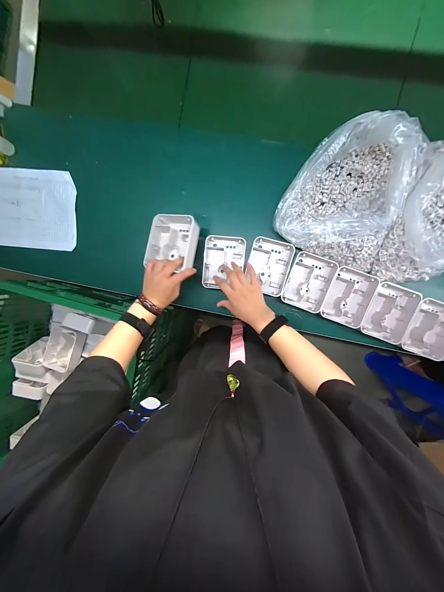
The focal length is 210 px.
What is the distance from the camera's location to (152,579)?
0.410ft

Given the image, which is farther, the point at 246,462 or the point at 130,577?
the point at 246,462

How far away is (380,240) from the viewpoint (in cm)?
45.0

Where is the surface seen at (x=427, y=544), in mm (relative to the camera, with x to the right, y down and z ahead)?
(140, 169, 139)

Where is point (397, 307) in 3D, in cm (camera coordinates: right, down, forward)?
(42.3, 2.7, 49.4)

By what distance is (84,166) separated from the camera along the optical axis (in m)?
0.54

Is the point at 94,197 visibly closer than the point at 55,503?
No

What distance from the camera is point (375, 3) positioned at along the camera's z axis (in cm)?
56.4

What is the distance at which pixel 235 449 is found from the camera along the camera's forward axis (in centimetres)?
19.5

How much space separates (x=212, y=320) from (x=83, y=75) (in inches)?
42.45

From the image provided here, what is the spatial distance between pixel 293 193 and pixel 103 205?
53.0cm

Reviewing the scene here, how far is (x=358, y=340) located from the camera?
53.3cm

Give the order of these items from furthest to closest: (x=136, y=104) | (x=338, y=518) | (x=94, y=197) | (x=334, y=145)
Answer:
(x=136, y=104) > (x=94, y=197) > (x=334, y=145) > (x=338, y=518)

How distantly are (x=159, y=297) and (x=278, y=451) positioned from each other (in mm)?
329

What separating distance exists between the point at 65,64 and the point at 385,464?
3.594 ft

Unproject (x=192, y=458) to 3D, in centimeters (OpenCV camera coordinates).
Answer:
(-2.7, 15.0, 18.9)

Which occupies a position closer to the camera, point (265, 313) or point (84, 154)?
point (265, 313)

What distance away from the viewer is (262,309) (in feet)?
1.39

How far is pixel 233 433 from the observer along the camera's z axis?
21.0cm

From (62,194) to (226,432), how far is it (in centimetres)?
67.2

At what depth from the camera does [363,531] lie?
0.15 m

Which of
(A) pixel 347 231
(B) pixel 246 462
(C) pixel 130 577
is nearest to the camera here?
(C) pixel 130 577

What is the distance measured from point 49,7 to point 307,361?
1.09m
